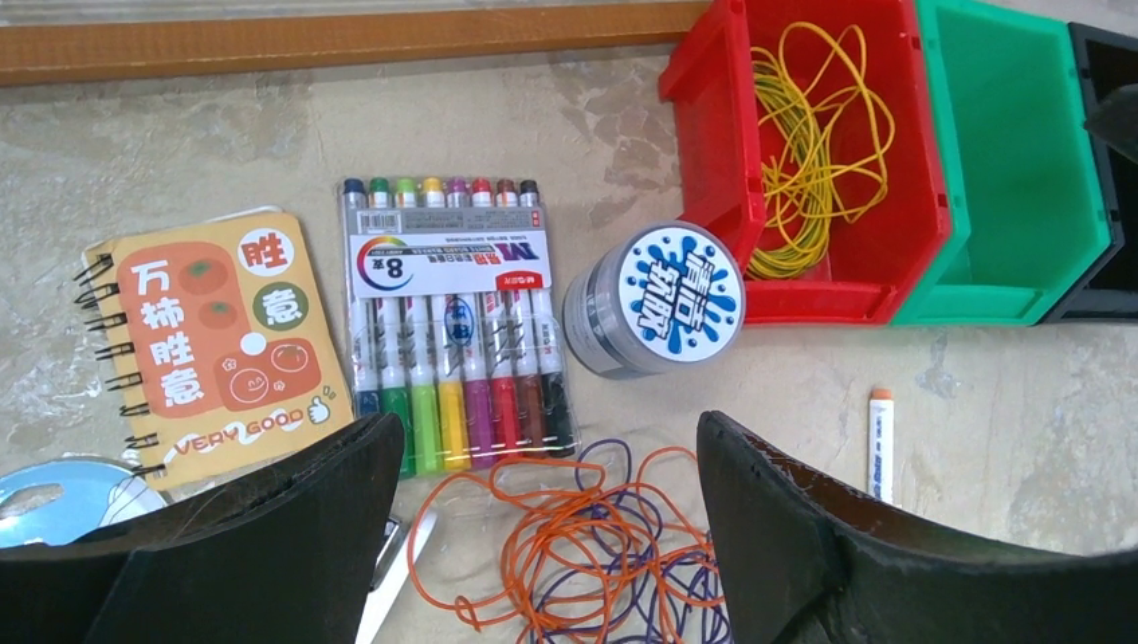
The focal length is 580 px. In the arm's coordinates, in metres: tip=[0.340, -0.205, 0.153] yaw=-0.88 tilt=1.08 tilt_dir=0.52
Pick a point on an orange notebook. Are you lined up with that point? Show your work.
Orange notebook: pixel (199, 298)
Going straight down, the gripper lands at: (475, 439)
Offset right in the picture ≈ -0.118 m
Offset up in the picture ≈ 0.056 m
Picture right, in the arm's axes = (cos(yaw), sin(yaw)) = (cos(-0.88), sin(-0.88)) = (0.637, -0.771)
Picture up, in the arm's axes = (-sin(yaw), cos(yaw)) = (0.771, 0.637)
Move = offset right × picture right + offset up × picture up = -0.118 × (0.637, -0.771) + 0.056 × (0.771, 0.637) = (-0.032, 0.127) m
Goal = tip + move = (0.340, -0.205) + (-0.032, 0.127) = (0.308, -0.078) m
Length of the move = √((-0.032)² + 0.127²) = 0.131 m
Lined up (within 0.02 m)? 0.131 ≥ 0.02, so no
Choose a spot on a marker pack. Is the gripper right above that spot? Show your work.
Marker pack: pixel (452, 322)
Going straight down, the gripper lands at: (475, 439)
Offset right in the picture ≈ -0.014 m
Offset up in the picture ≈ 0.053 m
Picture right, in the arm's axes = (cos(yaw), sin(yaw)) = (cos(-0.88), sin(-0.88)) = (0.637, -0.771)
Picture up, in the arm's axes = (-sin(yaw), cos(yaw)) = (0.771, 0.637)
Move = offset right × picture right + offset up × picture up = -0.014 × (0.637, -0.771) + 0.053 × (0.771, 0.637) = (0.032, 0.045) m
Goal = tip + move = (0.340, -0.205) + (0.032, 0.045) = (0.372, -0.160) m
Length of the move = √(0.032² + 0.045²) = 0.055 m
Lined up (within 0.02 m)? 0.055 ≥ 0.02, so no
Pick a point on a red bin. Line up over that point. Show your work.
Red bin: pixel (851, 291)
Going straight down, the gripper lands at: (475, 439)
Offset right in the picture ≈ 0.191 m
Offset up in the picture ≈ 0.078 m
Picture right, in the arm's axes = (cos(yaw), sin(yaw)) = (cos(-0.88), sin(-0.88)) = (0.637, -0.771)
Picture up, in the arm's axes = (-sin(yaw), cos(yaw)) = (0.771, 0.637)
Move = offset right × picture right + offset up × picture up = 0.191 × (0.637, -0.771) + 0.078 × (0.771, 0.637) = (0.182, -0.098) m
Goal = tip + move = (0.340, -0.205) + (0.182, -0.098) = (0.522, -0.303) m
Length of the move = √(0.182² + (-0.098)²) = 0.207 m
Lined up before the move (within 0.02 m)? 0.207 ≥ 0.02, so no
